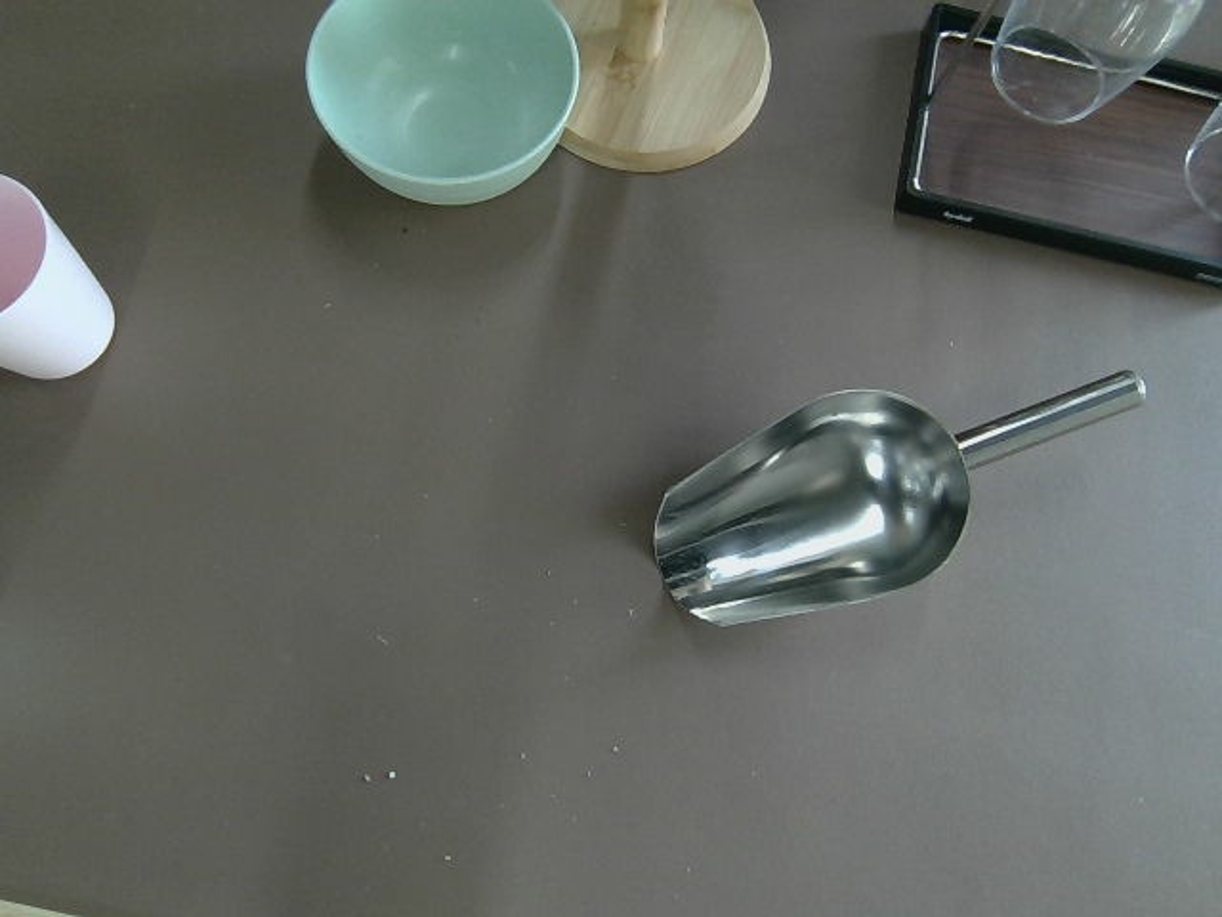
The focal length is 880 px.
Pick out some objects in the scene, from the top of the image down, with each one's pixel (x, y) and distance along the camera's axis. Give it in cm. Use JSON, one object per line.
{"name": "round wooden stand", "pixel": [665, 85], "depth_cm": 49.8}
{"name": "mint green bowl", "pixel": [436, 102], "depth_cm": 48.7}
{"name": "black tray", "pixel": [1108, 184], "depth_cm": 50.7}
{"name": "white cup", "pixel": [56, 319], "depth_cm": 39.6}
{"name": "metal scoop", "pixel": [852, 495], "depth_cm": 42.5}

